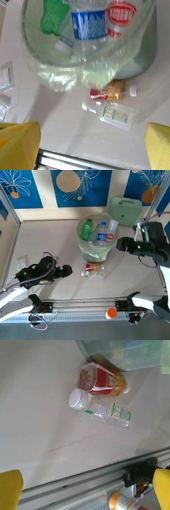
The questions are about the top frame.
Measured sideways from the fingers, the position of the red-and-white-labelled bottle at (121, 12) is 4.3 cm right.
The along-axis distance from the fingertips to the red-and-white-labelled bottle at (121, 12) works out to 18.2 cm.
